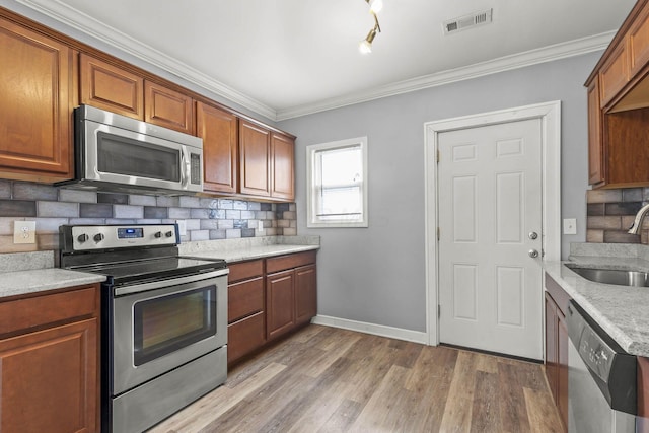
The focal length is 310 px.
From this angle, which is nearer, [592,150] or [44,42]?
[44,42]

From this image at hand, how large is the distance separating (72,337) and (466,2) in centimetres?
287

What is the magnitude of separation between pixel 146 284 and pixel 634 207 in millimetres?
3219

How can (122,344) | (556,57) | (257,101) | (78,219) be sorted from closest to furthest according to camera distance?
(122,344), (78,219), (556,57), (257,101)

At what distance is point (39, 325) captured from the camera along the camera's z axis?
1375 mm

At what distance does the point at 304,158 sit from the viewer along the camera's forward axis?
11.9 ft

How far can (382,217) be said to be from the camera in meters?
3.15

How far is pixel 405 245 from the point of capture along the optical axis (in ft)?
9.94

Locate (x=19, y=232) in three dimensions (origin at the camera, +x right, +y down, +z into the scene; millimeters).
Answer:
(-1733, 92, 1769)

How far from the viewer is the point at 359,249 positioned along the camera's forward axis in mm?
3283

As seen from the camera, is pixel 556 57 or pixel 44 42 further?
pixel 556 57

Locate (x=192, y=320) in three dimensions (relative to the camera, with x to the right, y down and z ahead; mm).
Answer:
(-852, 673, 2002)

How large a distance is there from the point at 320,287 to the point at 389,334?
887mm

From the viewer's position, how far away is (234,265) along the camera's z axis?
7.98 ft

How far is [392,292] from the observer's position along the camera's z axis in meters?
3.09

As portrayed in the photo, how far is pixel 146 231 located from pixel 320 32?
1942 mm

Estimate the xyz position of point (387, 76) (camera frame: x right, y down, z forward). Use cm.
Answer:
(59, -131, 290)

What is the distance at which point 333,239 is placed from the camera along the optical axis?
344 centimetres

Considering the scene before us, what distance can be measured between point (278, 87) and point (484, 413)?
10.3 ft

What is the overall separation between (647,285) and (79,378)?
9.53ft

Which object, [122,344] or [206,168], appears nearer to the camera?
[122,344]

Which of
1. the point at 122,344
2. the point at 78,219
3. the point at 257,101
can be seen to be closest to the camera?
the point at 122,344

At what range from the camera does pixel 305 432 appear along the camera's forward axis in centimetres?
173
